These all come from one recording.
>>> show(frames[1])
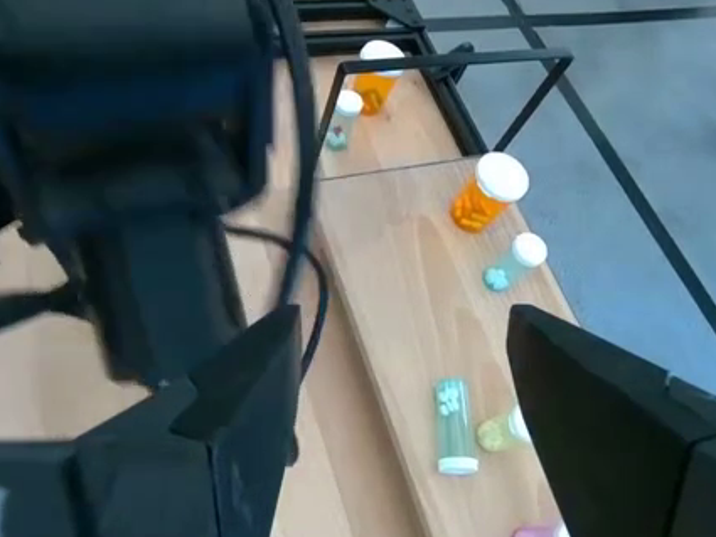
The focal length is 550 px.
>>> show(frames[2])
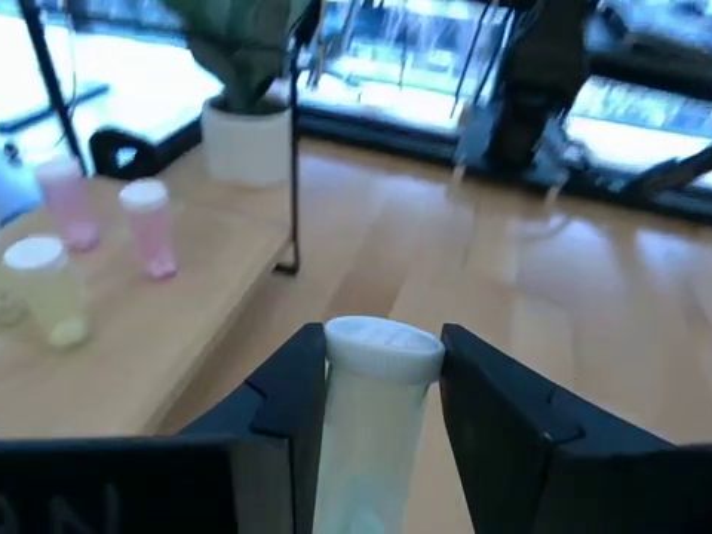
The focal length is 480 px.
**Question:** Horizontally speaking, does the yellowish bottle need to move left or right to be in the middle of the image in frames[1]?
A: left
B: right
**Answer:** A

